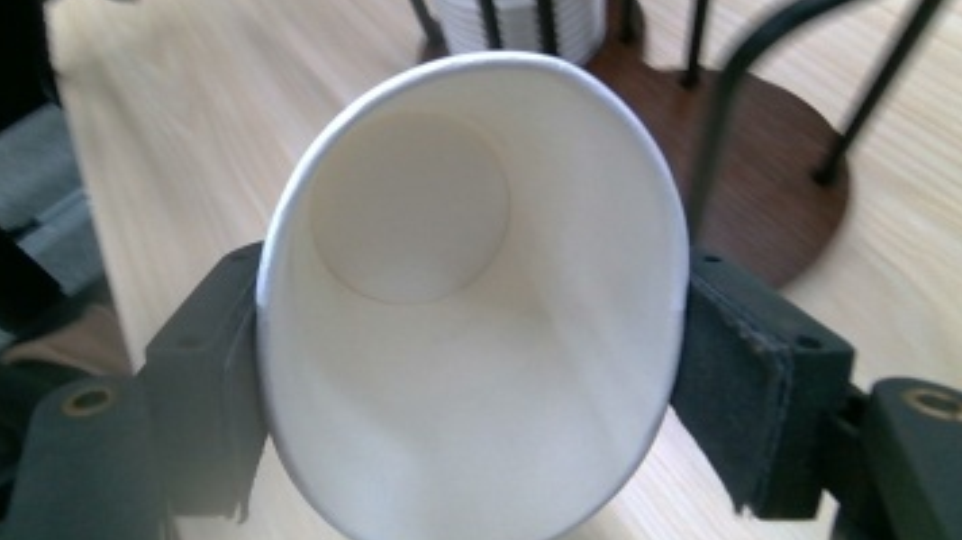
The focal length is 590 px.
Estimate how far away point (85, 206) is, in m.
1.336
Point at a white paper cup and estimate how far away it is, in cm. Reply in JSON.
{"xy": [474, 276], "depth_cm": 16.2}
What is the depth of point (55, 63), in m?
0.417
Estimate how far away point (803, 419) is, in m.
0.067
